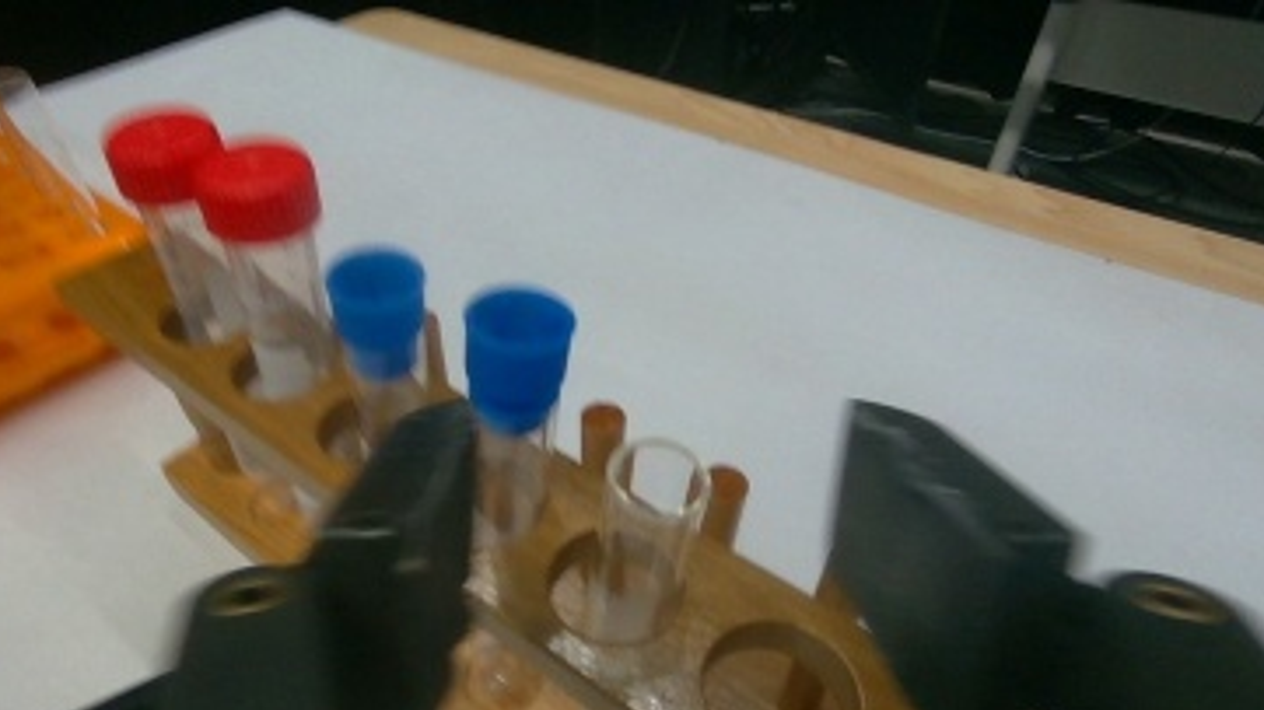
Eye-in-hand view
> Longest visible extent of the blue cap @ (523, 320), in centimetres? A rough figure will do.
2 cm
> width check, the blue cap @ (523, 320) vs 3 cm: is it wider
no
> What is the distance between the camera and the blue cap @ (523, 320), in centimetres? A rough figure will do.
12 cm
